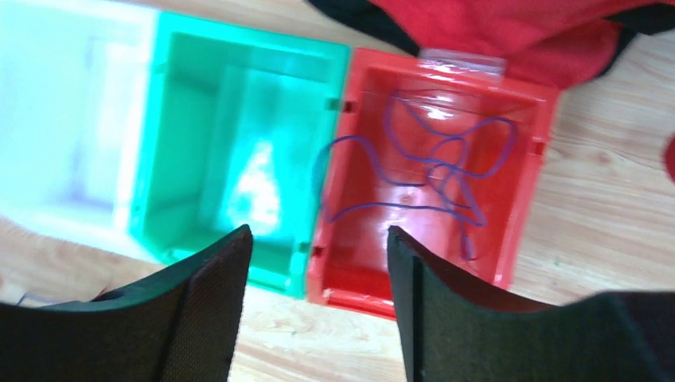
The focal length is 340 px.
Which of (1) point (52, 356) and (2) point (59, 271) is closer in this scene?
(1) point (52, 356)

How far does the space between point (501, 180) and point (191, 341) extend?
0.201 m

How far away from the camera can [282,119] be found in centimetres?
28.2

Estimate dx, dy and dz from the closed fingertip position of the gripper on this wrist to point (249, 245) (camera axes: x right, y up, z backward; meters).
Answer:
(-0.029, -0.004, 0.009)

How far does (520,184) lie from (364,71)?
4.37 inches

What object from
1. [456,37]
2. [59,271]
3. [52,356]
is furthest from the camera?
[59,271]

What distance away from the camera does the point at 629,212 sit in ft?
0.868

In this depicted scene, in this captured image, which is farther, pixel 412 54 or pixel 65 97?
pixel 65 97

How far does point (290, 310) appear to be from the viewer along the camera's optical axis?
30.2 cm

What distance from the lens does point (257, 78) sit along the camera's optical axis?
0.280m

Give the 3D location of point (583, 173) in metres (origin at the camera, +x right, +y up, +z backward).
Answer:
(0.195, 0.012, -0.265)

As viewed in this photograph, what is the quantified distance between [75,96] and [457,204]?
0.333 m

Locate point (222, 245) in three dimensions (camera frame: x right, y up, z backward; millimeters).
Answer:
(-37, -19, -114)

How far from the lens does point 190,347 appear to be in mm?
83

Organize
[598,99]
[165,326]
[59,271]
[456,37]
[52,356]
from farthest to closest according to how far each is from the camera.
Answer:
[59,271], [598,99], [456,37], [165,326], [52,356]

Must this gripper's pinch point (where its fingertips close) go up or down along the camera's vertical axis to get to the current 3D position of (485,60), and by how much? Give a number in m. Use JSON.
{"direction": "up", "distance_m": 0.092}

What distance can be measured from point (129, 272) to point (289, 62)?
243mm

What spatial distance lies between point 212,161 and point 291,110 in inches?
3.18

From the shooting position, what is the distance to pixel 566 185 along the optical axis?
0.267 meters

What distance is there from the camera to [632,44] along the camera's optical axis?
9.92 inches

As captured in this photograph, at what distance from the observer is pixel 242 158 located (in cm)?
28.9

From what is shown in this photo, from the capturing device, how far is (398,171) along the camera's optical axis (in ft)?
0.904

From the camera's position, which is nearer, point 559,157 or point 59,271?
point 559,157

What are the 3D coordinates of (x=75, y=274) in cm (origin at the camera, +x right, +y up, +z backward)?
(-24.5, -8.0, -32.0)

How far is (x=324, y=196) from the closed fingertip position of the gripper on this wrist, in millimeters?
61

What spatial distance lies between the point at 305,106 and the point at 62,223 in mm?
213

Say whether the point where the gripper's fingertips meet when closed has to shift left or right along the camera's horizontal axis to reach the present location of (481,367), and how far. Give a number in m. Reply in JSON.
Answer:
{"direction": "right", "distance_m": 0.032}
